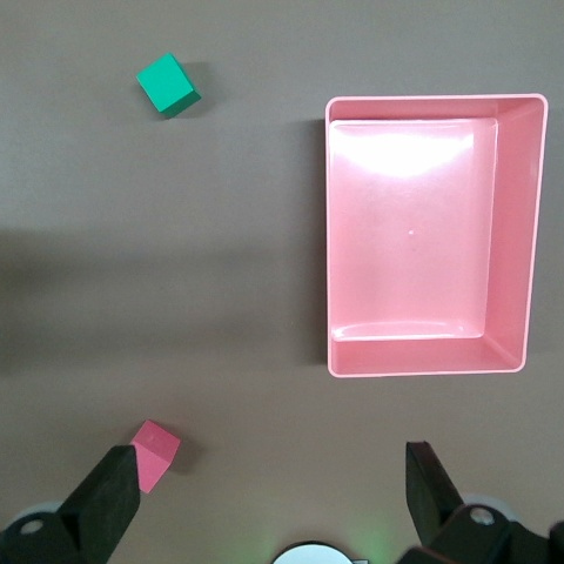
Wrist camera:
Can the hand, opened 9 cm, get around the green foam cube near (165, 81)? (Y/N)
Y.
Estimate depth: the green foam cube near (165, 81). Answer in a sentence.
It's about 52.1 cm away.
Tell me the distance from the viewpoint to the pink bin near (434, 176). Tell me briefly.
Around 59.8 cm.
